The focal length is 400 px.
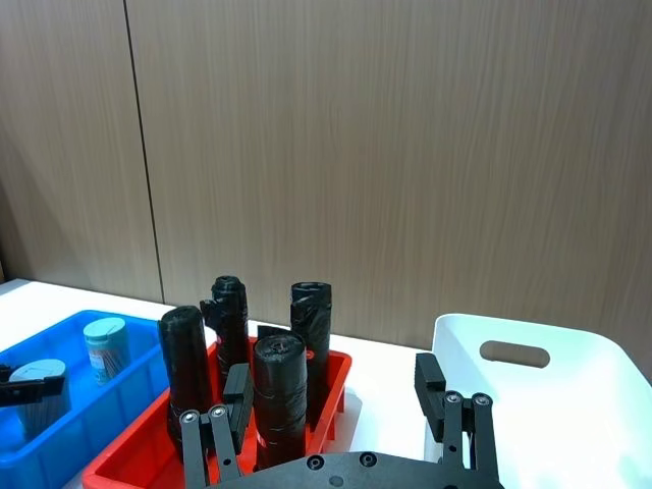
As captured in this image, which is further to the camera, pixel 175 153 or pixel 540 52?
pixel 175 153

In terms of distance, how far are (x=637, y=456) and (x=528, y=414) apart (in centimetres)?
11.8

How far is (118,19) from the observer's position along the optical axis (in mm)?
598

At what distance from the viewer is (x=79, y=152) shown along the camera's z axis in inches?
27.40

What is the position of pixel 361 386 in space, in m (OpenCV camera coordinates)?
(0.050, 0.190, 0.537)

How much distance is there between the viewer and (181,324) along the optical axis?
0.366 metres

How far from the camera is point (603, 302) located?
1.644ft

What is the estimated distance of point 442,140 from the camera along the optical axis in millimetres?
508

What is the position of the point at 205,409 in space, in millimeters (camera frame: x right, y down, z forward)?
(-118, 163, 397)

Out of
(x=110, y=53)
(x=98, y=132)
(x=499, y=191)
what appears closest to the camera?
(x=499, y=191)

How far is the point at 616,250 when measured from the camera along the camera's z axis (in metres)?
0.477

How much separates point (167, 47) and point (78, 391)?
1.634 feet

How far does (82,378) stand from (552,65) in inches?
27.69

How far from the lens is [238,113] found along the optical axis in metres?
0.591

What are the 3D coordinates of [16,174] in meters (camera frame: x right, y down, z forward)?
(-0.581, -0.134, 0.752)

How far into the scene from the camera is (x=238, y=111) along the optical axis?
0.590m

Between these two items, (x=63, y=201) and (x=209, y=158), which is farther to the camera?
(x=63, y=201)

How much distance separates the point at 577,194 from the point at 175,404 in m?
0.501

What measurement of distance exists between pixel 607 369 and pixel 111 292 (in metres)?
0.801

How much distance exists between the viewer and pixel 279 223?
624 millimetres

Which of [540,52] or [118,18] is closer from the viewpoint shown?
[540,52]

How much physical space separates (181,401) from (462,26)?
50.8 cm

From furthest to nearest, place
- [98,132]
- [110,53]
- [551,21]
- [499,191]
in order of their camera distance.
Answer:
[98,132], [110,53], [499,191], [551,21]
